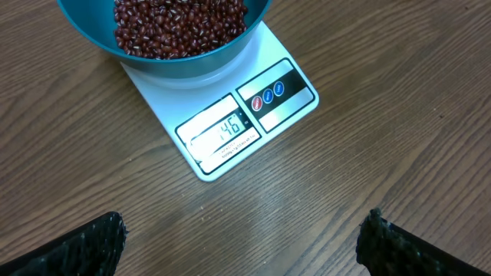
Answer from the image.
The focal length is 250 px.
### In order to align with the blue bowl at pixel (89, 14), should the arm translate left or right?
Left

### Along the gripper's pointing direction, would the white scale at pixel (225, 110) lie beyond a 7 cm advance? Answer yes or no.
Yes

### What up/down adjustment of the end effector, in its own frame, centers it on the blue bowl (centimetres)?
7.5 cm up

### In which lateral direction, left or right, does the white scale sit relative to the gripper?
Left

### Given the gripper's current pointing direction, how far ahead of the fingertips is the blue bowl (centimetres)?
Approximately 15.7 cm

